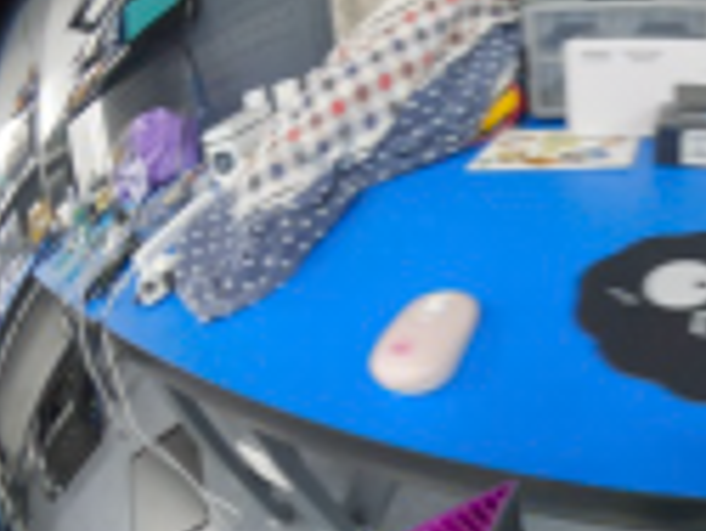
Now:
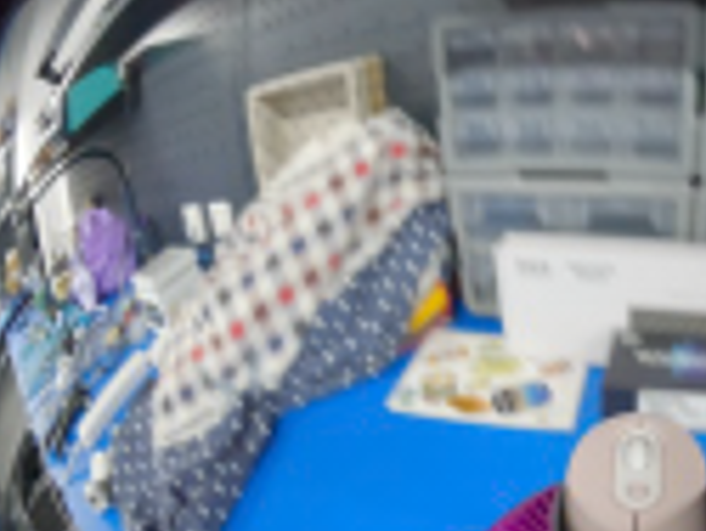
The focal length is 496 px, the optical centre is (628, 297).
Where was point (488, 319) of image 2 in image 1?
[552, 118]
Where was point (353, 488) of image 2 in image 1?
[437, 213]
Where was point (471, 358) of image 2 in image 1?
[538, 140]
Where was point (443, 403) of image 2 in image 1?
[517, 162]
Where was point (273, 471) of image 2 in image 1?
[358, 218]
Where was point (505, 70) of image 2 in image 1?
out of view
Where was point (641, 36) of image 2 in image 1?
out of view
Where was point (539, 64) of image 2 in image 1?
out of view
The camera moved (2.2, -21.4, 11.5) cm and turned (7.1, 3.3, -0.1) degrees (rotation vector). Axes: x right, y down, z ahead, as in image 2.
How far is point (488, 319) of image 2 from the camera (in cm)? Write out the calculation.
In image 1: (552, 118)
Lens distortion: too large to triangulate
Depth by eye ≈ 65.1 cm
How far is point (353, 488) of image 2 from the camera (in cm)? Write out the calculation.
In image 1: (437, 213)
Lens distortion: too large to triangulate
Depth by eye ≈ 39.6 cm
